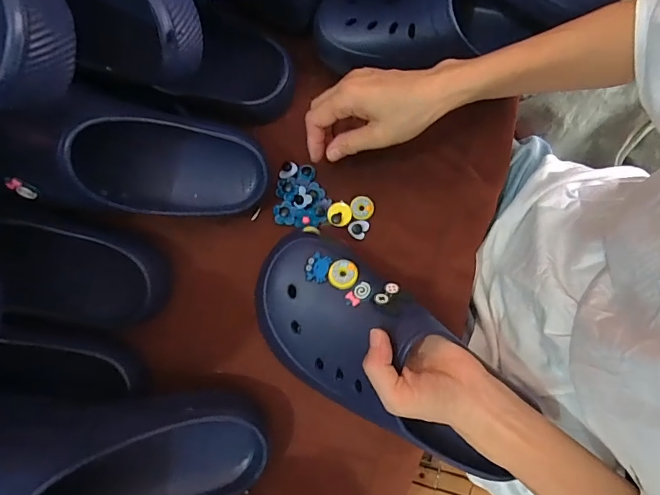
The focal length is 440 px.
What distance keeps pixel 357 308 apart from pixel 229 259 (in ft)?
0.55

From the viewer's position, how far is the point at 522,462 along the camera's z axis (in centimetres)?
31.2

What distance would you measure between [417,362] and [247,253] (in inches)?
8.33

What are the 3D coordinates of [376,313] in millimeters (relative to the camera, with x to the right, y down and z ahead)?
(38, 53, 349)

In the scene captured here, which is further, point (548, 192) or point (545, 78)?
point (548, 192)

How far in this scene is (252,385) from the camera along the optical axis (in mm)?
436

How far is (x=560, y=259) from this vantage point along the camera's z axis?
413mm

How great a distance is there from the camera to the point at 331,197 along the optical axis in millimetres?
455

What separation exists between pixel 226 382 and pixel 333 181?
0.733 feet

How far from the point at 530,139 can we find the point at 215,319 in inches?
17.35

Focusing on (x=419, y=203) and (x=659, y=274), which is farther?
(x=419, y=203)

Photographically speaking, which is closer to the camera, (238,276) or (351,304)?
(351,304)

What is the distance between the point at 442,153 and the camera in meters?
0.45

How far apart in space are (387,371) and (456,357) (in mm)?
63

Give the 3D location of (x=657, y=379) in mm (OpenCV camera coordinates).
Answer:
(183, 74, 227)

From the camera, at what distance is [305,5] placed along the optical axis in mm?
450

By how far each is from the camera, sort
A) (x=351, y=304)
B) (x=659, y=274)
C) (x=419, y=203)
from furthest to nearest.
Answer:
(x=419, y=203)
(x=351, y=304)
(x=659, y=274)

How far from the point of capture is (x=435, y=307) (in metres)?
0.42

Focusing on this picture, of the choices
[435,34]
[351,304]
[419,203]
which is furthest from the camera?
[419,203]

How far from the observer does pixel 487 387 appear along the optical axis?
32.7 centimetres

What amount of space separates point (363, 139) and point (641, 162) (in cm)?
63.1

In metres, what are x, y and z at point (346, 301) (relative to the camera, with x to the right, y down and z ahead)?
(0.015, 0.044, 0.361)

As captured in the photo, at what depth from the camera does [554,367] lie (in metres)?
0.39
